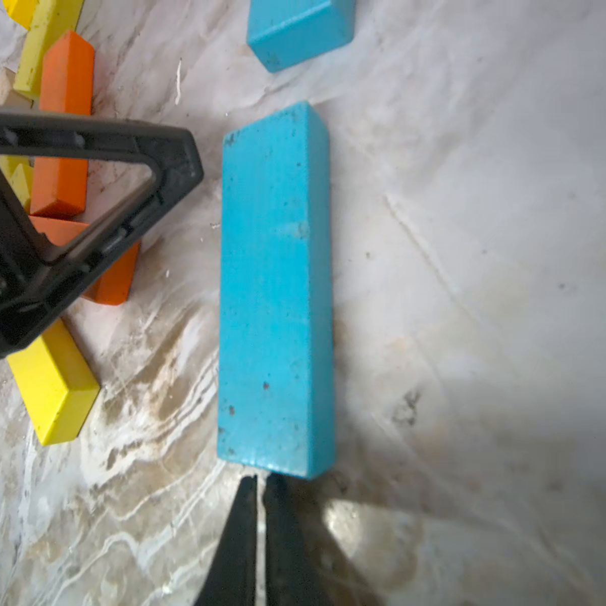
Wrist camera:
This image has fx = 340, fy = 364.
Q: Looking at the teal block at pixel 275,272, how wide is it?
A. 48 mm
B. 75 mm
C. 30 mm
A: C
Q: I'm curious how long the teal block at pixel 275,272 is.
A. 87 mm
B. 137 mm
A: A
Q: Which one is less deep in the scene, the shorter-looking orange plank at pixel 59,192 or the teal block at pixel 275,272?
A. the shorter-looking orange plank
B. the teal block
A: B
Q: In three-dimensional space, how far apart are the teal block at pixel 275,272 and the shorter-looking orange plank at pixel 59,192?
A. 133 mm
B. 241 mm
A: A
